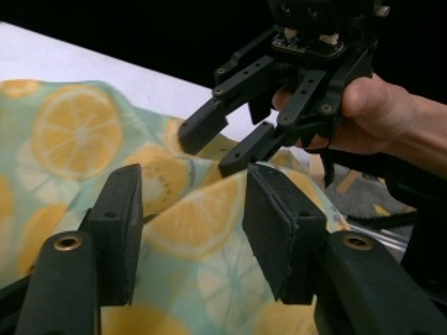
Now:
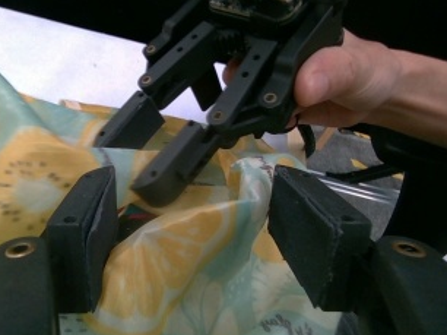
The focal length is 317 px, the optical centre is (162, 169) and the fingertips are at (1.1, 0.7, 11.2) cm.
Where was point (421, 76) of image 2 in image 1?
[434, 118]
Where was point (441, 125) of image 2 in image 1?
out of view
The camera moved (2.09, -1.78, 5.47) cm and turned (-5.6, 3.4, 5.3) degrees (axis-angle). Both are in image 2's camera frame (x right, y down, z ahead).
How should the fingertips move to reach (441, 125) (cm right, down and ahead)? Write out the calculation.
In image 1: out of view, so can't triangulate
Depth ≈ 23.0 cm
Right of the camera ≈ 20.5 cm
Down from the camera ≈ -3.2 cm
From the fingertips = (right, down, depth) - fingertips = (20.5, -3.2, 23.0) - (1.1, 0.7, 11.2) = (19.4, -3.9, 11.8) cm
If I closed now, would that point be between the fingertips? no
